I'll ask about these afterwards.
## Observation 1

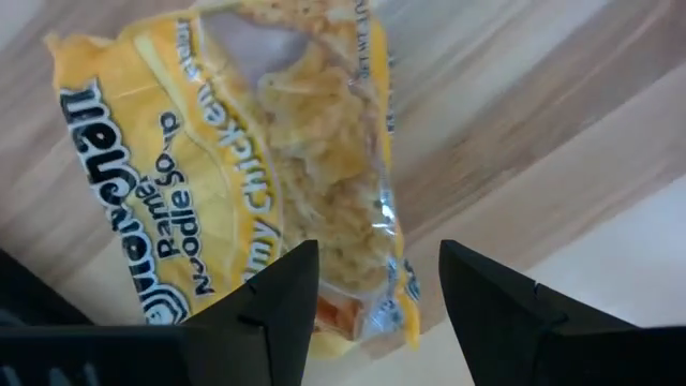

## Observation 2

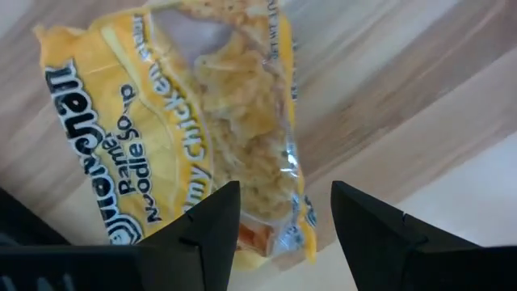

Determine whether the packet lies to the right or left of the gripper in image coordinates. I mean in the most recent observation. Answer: left
